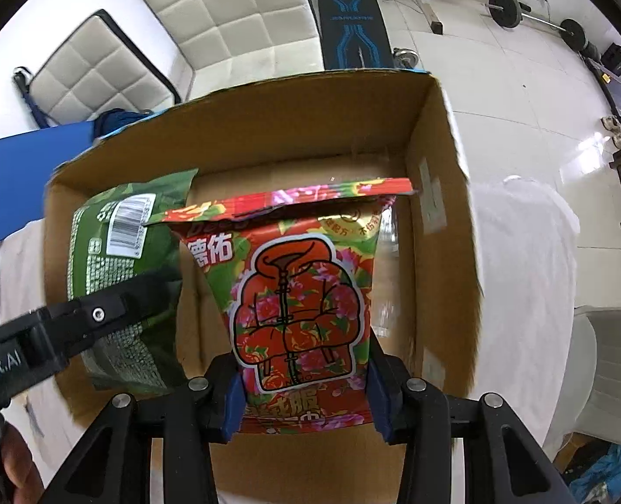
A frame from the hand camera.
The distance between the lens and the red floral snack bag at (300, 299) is eight centimetres.
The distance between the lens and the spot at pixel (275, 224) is seven centimetres.
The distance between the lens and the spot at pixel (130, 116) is fifty-eight centimetres.
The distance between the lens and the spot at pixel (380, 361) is eight centimetres.
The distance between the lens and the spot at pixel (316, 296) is eight centimetres.
